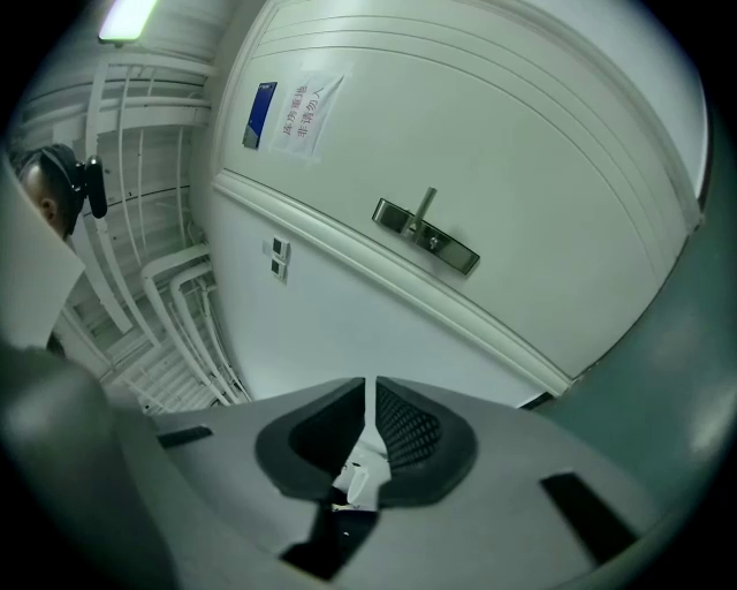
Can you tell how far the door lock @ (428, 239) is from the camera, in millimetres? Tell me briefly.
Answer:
Along the camera's viewing axis, the door lock @ (428, 239) is 470mm out.
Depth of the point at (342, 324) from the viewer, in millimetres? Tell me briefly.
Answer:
Relative to the camera, the point at (342, 324) sits at a depth of 762mm.
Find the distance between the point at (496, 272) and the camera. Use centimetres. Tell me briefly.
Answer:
The point at (496, 272) has a depth from the camera of 44.8cm.
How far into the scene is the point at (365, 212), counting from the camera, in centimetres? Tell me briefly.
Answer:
From where the picture was taken, the point at (365, 212) is about 50.8cm away.
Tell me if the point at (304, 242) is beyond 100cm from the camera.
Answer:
no
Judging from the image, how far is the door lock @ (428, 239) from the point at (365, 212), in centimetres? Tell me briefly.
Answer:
Straight-line distance, the door lock @ (428, 239) to the point at (365, 212): 20.8cm.
